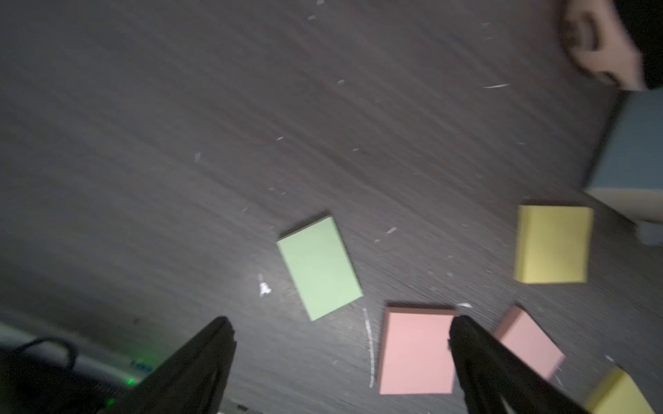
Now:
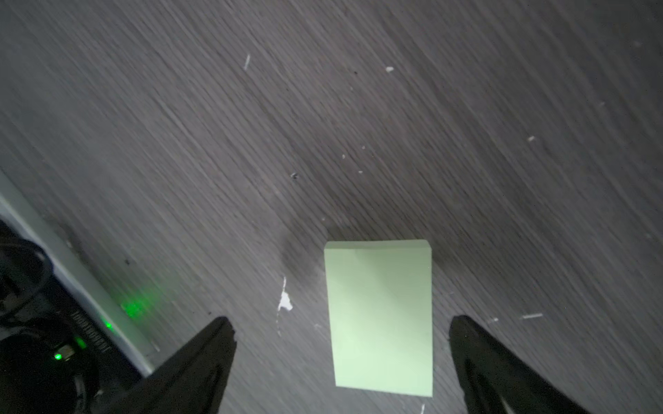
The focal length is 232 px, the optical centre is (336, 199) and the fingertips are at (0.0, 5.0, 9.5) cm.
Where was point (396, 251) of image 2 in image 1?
[316, 227]
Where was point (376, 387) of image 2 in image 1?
[332, 306]
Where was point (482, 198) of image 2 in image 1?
[346, 183]
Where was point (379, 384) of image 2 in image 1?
[333, 304]
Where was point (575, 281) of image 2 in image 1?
[400, 205]
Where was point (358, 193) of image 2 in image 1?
[286, 204]
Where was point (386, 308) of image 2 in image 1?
[321, 259]
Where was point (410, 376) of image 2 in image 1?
[347, 291]
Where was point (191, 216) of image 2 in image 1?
[182, 263]
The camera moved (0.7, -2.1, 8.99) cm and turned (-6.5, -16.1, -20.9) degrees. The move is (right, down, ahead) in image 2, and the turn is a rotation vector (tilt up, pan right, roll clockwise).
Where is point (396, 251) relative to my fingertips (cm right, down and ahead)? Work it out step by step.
Match in image 1: (316, 227)
Lens distortion: small
Without the rotation = (316, 227) rotated by (6.5, 16.1, 20.9) degrees = (376, 204)
Shift in y = 204 - 251 = -47 px
Pixels from centre = 204 - 199 = 5 px
Depth = (focal length × move down - pixels from centre × move ahead) / shift = (232 × (-2.1) - 5 × 8.99) / (-47) = (-487.2 - 44.95) / (-47) = -532.15 / (-47) = 11.3 cm
Right of the camera = (x - centre x) × depth / focal length = (396 - 336) × 11.3 / 232 = 2.9 cm
Down from the camera = (y - centre y) × depth / focal length = (251 - 199) × 11.3 / 232 = 2.5 cm
From the fingertips = (right, down, depth) - fingertips = (2.9, 2.5, 11.3) - (0.0, 5.0, 9.5) = (2.9, -2.5, 1.8) cm
If I closed now, would that point be between the fingertips? no
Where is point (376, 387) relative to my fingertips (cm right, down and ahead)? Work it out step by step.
Match in image 1: (332, 306)
Lens distortion: small
Without the rotation = (332, 306) rotated by (6.5, 16.1, 20.9) degrees = (363, 281)
Shift in y = 281 - 387 = -106 px
Pixels from centre = 281 - 199 = 82 px
Depth = (focal length × move down - pixels from centre × move ahead) / shift = (232 × (-2.1) - 82 × 8.99) / (-106) = (-487.2 - 737.18) / (-106) = -1224.38 / (-106) = 11.6 cm
Right of the camera ≈ 2.0 cm
Down from the camera ≈ 8.8 cm
From the fingertips = (right, down, depth) - fingertips = (2.0, 8.8, 11.6) - (0.0, 5.0, 9.5) = (2.0, 3.8, 2.1) cm
If I closed now, would that point be between the fingertips? no
